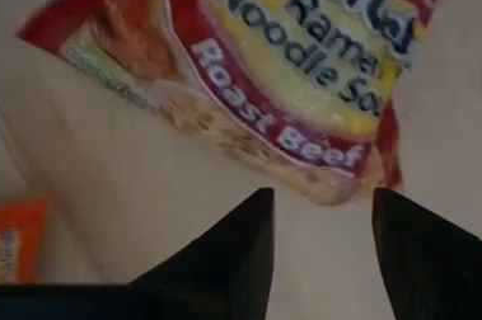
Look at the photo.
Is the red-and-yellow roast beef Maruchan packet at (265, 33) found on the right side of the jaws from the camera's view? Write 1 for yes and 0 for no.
0
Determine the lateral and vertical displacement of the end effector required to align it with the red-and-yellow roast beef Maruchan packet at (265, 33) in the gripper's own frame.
left: 0.7 in; up: 1.8 in
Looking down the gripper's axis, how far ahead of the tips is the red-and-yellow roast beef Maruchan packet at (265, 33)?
0.5 in
